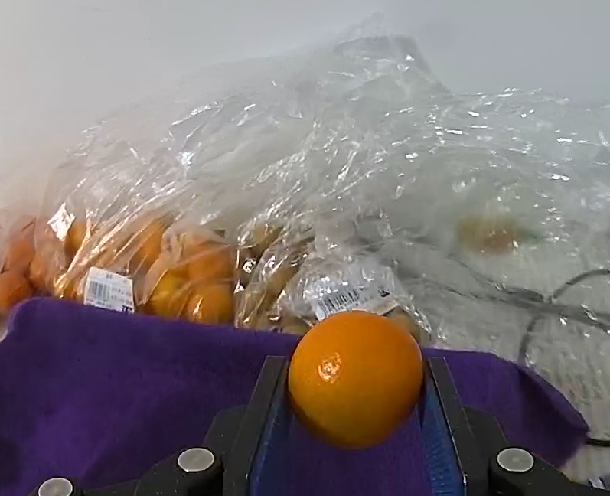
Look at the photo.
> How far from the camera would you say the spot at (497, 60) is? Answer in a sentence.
Measured from the camera, the spot at (497, 60) is 0.290 m away.
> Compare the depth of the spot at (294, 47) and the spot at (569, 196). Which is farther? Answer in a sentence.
As for the spot at (294, 47) and the spot at (569, 196), the farther away is the spot at (294, 47).
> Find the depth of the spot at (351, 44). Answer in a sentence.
The spot at (351, 44) has a depth from the camera of 0.298 m.
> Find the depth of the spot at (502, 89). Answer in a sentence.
The scene depth at the spot at (502, 89) is 0.299 m.
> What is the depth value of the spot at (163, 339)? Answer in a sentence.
The spot at (163, 339) has a depth from the camera of 0.278 m.
